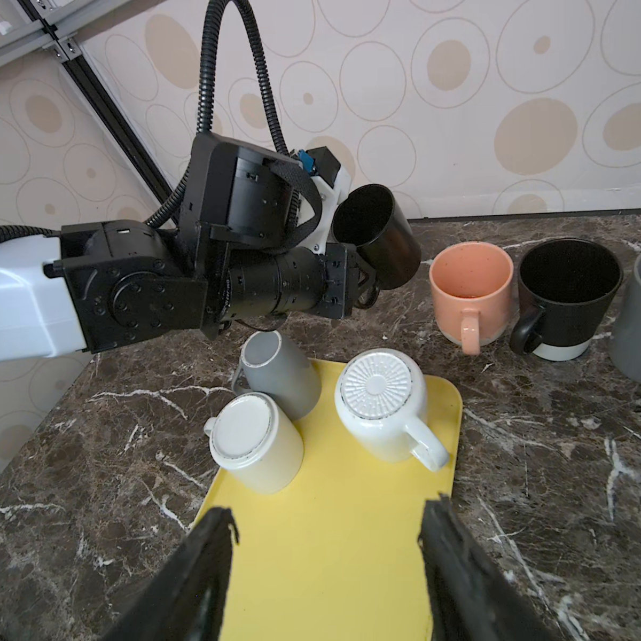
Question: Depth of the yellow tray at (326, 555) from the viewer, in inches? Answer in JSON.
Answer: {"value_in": 14.1}

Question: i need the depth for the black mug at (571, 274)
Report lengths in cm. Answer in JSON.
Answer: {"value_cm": 39.3}

